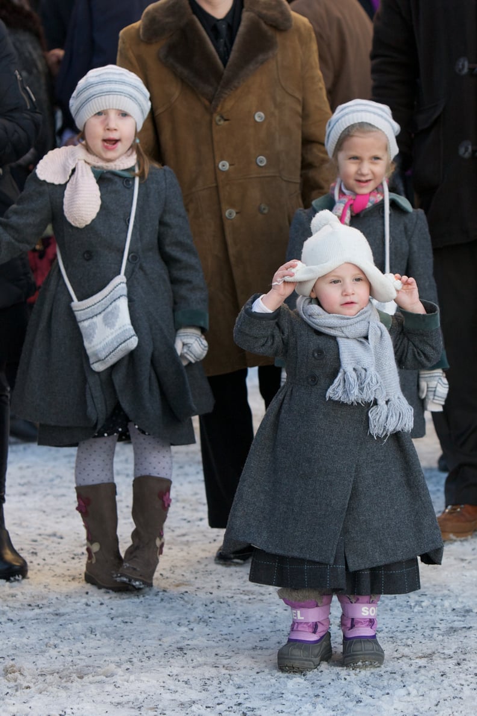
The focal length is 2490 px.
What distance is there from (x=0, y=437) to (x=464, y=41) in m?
2.11

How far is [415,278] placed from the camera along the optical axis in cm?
760

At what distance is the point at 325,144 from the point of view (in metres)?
7.91

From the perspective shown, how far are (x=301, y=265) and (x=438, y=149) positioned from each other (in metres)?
2.62

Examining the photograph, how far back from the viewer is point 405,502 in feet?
20.2

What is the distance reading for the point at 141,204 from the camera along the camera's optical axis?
25.0 feet

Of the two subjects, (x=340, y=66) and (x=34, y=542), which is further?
(x=340, y=66)

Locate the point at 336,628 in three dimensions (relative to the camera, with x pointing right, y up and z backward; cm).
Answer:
(27, -74, -685)

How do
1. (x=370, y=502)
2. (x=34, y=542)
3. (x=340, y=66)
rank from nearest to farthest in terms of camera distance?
(x=370, y=502) < (x=34, y=542) < (x=340, y=66)

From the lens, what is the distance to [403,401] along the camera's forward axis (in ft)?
20.3

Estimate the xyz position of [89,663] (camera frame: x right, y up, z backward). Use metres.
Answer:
(-0.37, -0.76, -6.23)

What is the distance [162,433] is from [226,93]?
1.31 m

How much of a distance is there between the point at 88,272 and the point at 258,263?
3.01 feet

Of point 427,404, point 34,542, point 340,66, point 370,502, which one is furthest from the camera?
point 340,66

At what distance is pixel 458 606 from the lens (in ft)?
23.5

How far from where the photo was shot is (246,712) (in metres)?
5.48

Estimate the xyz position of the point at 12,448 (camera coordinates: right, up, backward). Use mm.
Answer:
(-1116, -448, -12344)

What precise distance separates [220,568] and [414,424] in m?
1.14

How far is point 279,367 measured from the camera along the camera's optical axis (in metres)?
8.49

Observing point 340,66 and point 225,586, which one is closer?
point 225,586

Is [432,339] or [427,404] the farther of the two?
[427,404]

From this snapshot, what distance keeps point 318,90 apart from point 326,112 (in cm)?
8

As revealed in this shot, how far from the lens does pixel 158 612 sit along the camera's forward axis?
7207 millimetres
